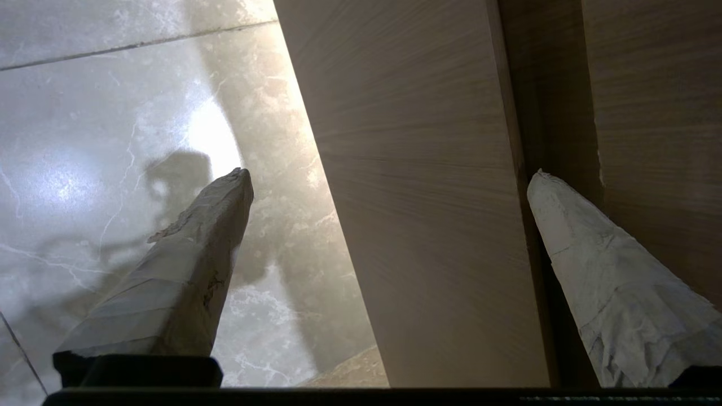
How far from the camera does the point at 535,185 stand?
116 mm

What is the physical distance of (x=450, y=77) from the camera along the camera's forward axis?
147 millimetres

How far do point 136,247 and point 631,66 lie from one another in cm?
58.3

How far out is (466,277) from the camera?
7.05 inches

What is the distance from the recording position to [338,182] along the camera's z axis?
1.106 ft

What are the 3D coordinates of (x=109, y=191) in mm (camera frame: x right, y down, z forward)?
(-347, -19, 493)

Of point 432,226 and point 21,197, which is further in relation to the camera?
point 21,197

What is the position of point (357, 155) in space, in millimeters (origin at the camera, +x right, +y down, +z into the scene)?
(-4, -37, 269)

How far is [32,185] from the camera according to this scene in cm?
46.0

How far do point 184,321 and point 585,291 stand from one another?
0.090m

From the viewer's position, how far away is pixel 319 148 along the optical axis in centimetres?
35.6

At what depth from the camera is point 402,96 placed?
18.4 cm

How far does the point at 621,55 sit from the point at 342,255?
57.3 cm

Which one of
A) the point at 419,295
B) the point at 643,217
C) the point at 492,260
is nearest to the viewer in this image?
the point at 643,217

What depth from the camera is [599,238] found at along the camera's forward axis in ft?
0.283

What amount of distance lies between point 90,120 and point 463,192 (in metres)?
0.523

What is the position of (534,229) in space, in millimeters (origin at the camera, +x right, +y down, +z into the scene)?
(66, 9, 140)

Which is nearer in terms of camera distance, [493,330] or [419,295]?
[493,330]

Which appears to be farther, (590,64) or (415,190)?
(415,190)

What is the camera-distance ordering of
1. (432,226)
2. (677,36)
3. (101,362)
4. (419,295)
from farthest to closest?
(419,295)
(432,226)
(677,36)
(101,362)

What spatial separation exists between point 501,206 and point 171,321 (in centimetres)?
12.0

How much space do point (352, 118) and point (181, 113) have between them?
37.0 centimetres

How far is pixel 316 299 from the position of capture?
2.067 feet
